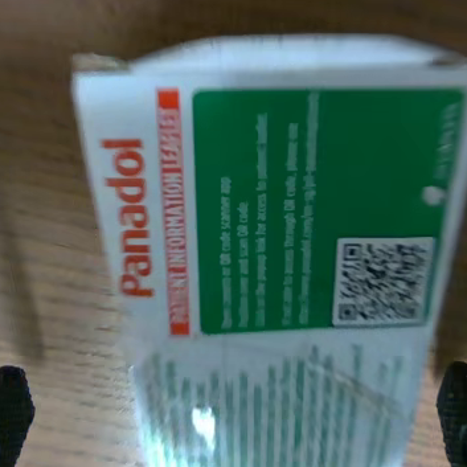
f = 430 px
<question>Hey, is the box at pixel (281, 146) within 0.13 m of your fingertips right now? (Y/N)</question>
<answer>Y.</answer>
